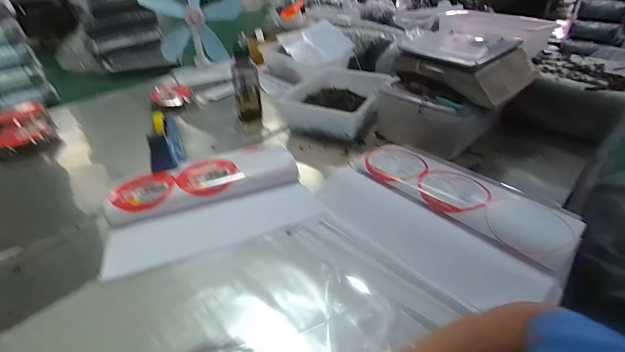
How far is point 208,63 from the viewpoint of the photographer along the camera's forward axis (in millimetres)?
1610

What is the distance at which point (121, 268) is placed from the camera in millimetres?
827

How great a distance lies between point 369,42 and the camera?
152.0 centimetres

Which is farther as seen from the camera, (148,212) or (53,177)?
(53,177)

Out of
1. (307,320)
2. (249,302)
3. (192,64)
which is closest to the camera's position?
(307,320)

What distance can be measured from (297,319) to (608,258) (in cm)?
132.7

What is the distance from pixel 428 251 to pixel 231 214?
52.4cm

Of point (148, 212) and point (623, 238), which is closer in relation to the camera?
point (148, 212)

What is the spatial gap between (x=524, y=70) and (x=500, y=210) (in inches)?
22.51

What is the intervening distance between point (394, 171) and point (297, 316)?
44.6 cm

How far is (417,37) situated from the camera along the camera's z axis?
1559 millimetres

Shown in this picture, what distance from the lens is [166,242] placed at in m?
0.888

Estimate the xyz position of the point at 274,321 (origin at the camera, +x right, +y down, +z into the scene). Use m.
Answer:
(-0.061, 0.236, 0.556)

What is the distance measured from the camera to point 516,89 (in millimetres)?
968

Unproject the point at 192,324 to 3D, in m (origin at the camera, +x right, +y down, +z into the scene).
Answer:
(-0.201, 0.248, 0.574)

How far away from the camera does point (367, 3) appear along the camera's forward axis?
75.09 inches

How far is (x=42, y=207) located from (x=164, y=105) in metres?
0.504

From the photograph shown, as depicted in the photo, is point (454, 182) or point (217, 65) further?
point (217, 65)

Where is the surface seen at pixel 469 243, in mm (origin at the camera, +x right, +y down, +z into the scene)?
(312, 134, 682)

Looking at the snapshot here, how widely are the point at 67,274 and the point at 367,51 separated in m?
1.307

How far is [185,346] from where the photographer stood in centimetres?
54.2

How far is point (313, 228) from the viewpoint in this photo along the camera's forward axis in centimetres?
75.0

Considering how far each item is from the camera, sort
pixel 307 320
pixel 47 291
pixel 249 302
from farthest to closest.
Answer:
pixel 47 291
pixel 249 302
pixel 307 320
